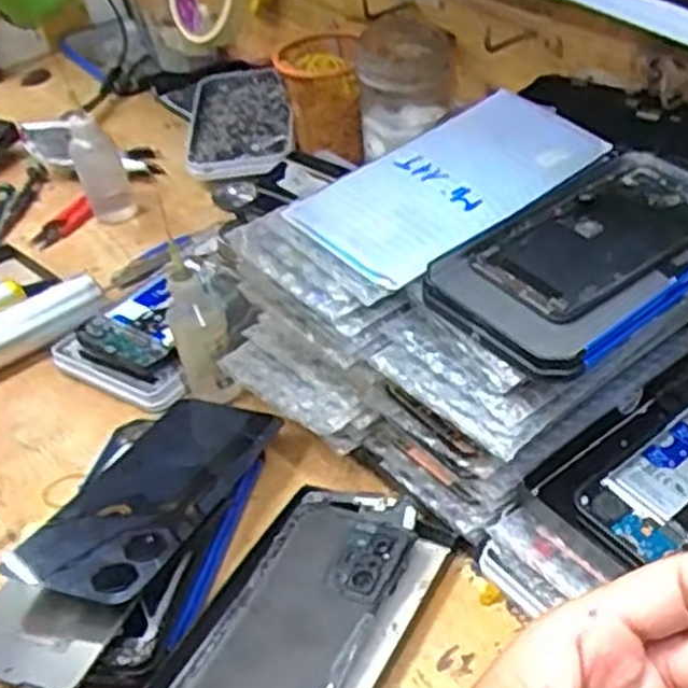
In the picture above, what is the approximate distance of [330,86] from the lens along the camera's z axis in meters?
0.731

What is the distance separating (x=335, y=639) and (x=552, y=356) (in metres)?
0.172

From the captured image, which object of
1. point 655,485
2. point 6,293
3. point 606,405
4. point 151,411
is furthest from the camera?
point 6,293

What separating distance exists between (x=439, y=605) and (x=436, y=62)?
1.381 feet

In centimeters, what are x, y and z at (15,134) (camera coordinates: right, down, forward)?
(-28.2, -17.8, 82.9)

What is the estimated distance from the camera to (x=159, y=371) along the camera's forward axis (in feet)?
1.877

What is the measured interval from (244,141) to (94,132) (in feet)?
0.408

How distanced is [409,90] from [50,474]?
386 mm

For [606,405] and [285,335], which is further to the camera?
[285,335]

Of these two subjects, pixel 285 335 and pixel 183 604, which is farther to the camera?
pixel 285 335

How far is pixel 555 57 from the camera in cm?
62.0

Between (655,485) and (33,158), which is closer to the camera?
(655,485)

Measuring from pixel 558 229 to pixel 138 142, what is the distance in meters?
0.530

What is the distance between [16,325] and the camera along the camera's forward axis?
0.615 m

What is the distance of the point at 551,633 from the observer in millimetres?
244

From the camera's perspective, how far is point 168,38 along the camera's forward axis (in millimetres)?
925

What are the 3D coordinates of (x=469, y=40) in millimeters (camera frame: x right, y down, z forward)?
(99, -228, 678)

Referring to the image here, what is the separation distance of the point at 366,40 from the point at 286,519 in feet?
1.317

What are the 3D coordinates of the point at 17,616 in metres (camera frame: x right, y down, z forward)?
(-0.156, 0.132, 0.423)

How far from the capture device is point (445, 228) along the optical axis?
0.433 meters

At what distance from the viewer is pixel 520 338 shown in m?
0.382

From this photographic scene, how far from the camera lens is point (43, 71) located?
0.965m

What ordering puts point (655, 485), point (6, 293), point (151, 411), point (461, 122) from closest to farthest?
point (655, 485) → point (461, 122) → point (151, 411) → point (6, 293)
